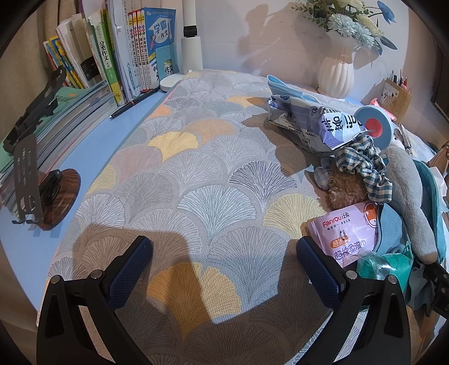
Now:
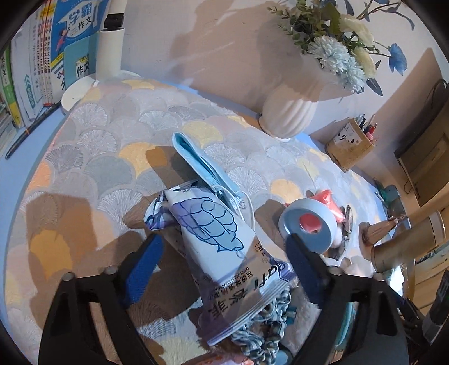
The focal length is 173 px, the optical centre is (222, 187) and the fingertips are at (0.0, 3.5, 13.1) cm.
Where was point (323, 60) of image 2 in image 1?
[339, 29]
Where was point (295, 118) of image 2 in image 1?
[341, 78]
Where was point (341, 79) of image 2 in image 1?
[357, 39]
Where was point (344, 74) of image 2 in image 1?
[357, 35]
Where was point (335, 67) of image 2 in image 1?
[348, 32]
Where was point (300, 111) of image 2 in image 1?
[343, 72]
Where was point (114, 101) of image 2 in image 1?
[211, 77]
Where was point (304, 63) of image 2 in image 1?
[331, 38]
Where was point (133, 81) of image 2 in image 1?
[218, 70]
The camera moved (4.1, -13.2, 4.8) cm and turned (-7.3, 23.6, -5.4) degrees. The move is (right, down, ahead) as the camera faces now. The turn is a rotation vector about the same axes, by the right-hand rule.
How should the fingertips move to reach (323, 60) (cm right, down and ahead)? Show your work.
Match in image 1: (339, 29)
Lens distortion: too large to triangulate
Depth by eye ~ 15.4 cm
Right of the camera ~ 13.5 cm
Down from the camera ~ -17.1 cm
Offset = (right, down, depth) - fingertips = (13.5, -17.1, 15.4) - (0.0, 3.5, 13.1) = (13.5, -20.6, 2.3) cm
Would the fingertips close on that exact spot? no
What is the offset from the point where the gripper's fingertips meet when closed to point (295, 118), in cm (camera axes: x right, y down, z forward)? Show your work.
Match in image 1: (341, 78)
Lens distortion: too large to triangulate
Depth by eye ~ 25.0 cm
Right of the camera ~ 11.9 cm
Down from the camera ~ -11.3 cm
Offset = (right, down, depth) - fingertips = (11.9, -11.3, 25.0) - (0.0, 3.5, 13.1) = (11.9, -14.8, 11.9) cm
Would the fingertips close on that exact spot? no
